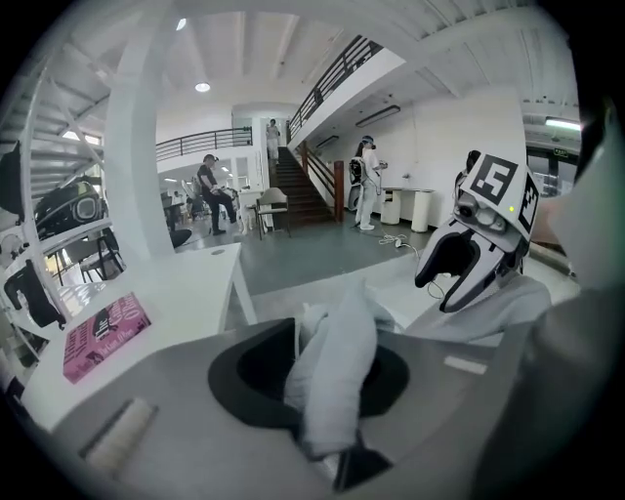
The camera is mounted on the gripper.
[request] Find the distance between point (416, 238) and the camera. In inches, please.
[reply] 79in
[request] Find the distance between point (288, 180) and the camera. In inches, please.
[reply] 160in
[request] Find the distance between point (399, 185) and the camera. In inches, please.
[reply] 111in
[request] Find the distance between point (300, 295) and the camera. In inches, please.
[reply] 44in
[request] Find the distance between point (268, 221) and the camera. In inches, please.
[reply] 106in
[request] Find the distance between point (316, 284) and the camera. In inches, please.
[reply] 48in
